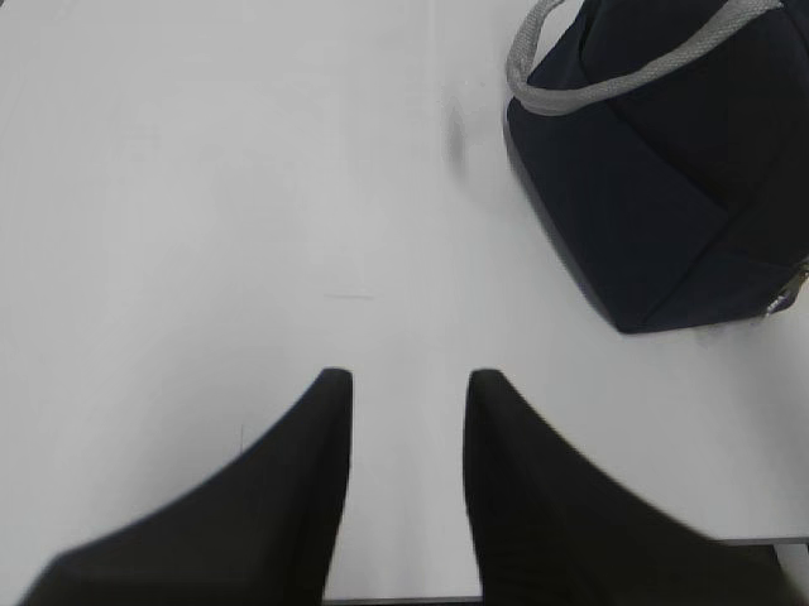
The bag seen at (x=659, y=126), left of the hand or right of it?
The answer is right.

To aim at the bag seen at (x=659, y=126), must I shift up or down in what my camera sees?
I'd say up.

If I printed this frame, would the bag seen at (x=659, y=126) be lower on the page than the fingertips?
No.

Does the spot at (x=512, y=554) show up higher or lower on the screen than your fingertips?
The spot at (x=512, y=554) is lower in the picture.

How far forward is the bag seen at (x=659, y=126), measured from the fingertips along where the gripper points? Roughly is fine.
Around 27 cm forward.

